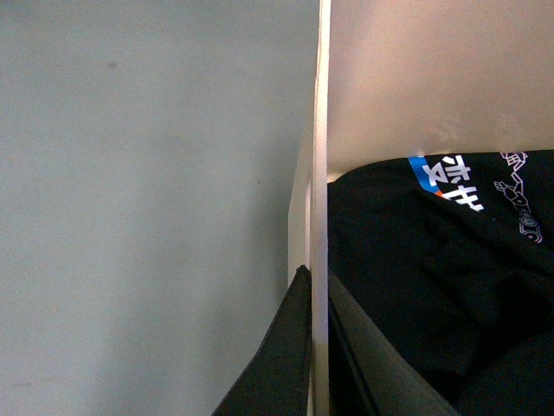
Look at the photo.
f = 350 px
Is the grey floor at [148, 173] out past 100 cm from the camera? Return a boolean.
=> False
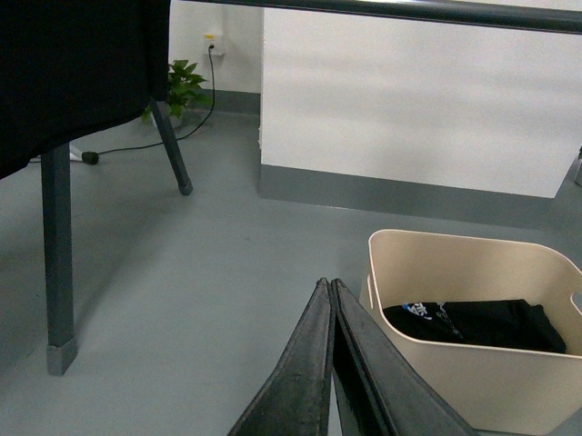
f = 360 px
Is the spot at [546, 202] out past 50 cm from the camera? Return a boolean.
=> True
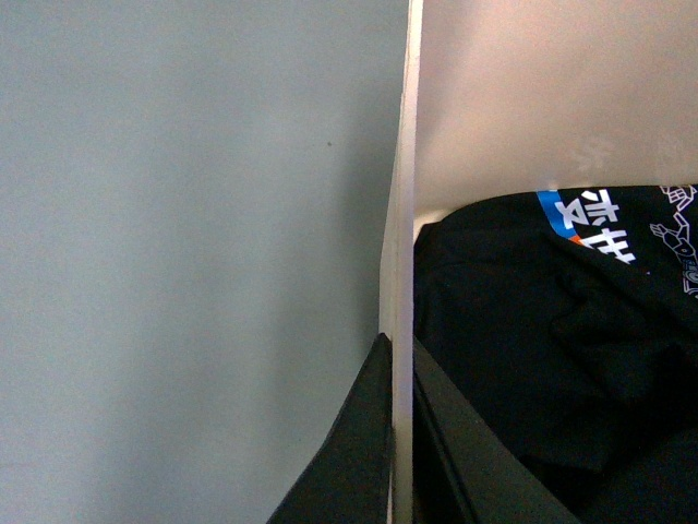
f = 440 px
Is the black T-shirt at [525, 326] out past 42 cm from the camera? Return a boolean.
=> False
